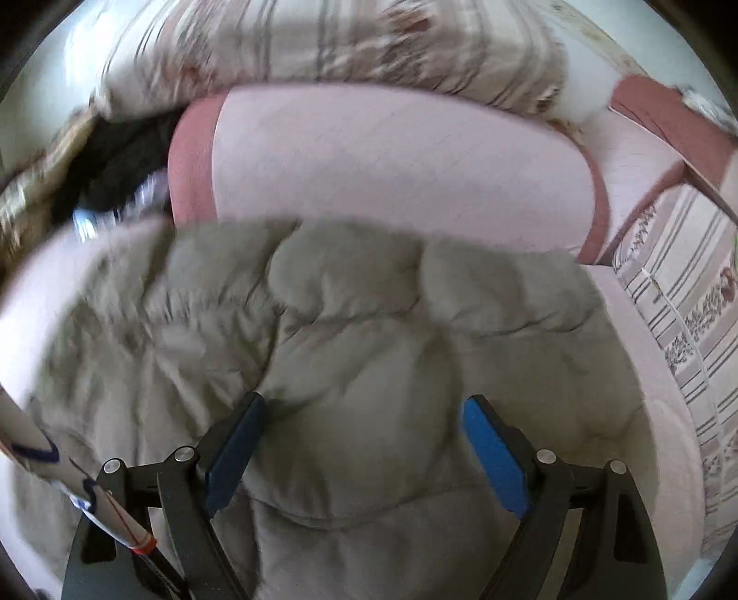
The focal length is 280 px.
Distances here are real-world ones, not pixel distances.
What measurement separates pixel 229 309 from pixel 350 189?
0.799 ft

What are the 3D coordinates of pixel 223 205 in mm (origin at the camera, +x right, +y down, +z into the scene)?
(-185, -149, 320)

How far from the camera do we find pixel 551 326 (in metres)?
0.163

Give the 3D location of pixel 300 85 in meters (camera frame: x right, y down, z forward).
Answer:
(-0.086, -0.313, 0.279)

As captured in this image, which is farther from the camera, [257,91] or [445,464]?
[257,91]

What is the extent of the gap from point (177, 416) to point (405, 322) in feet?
0.427

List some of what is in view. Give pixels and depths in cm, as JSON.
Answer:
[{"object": "jacket", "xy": [346, 346], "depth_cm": 14.4}]

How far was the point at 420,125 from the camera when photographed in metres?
0.306

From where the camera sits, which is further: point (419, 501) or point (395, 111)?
point (395, 111)

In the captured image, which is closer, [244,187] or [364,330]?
[364,330]

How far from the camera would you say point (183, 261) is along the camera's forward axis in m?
0.167

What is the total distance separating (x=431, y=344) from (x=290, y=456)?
0.294ft

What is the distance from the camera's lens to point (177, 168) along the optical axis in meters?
0.296

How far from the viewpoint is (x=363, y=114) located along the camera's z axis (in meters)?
0.293

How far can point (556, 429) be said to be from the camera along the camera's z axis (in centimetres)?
11.8

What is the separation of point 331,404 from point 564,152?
558 millimetres

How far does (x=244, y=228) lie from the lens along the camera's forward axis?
0.183 metres

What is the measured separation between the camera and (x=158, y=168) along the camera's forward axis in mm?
326
